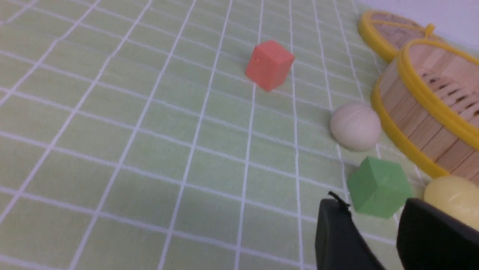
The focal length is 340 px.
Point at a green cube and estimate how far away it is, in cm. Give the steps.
Position in the image: (378, 185)
Edges: (355, 209), (400, 165)
Size in the image = √((400 − 355)² + (209 − 165)²) = 63 px
Actual size ≈ 5.8 cm
Depth = focal length × actual size / size in the image = 340 × 5.8 / 63 = 31.3 cm
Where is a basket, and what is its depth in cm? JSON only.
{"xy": [424, 95], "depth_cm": 36.7}
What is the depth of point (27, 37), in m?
0.321
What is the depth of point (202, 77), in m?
0.373
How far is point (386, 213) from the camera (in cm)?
31.3
